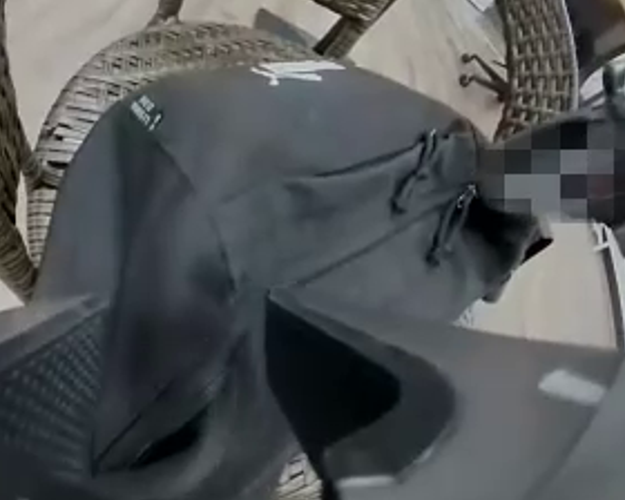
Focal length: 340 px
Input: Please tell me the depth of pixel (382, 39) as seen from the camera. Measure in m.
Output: 1.390
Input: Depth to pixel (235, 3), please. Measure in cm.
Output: 83.0
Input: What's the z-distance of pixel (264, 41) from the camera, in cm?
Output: 32.2
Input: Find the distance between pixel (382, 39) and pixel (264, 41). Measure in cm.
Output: 134.2
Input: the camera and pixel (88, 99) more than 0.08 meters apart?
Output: yes
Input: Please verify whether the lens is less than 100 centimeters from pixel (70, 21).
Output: yes
